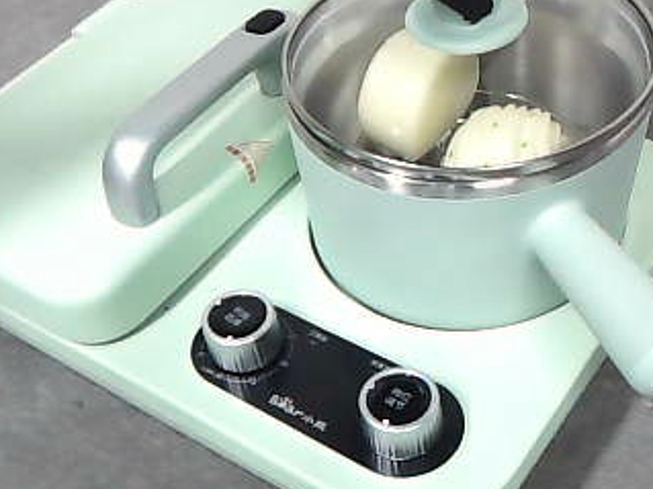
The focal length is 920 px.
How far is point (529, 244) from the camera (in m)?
0.367
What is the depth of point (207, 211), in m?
0.438
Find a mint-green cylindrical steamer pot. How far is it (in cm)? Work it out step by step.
Pixel: (443, 248)
Opposite edges: (309, 218), (636, 163)
Size in the image = √((636 - 309)² + (218 - 163)²) = 332 px
Actual size ≈ 14.0 cm
Depth = focal length · actual size / size in the image = 920 · 14.0 / 332 = 38.8 cm
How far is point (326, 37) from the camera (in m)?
0.417
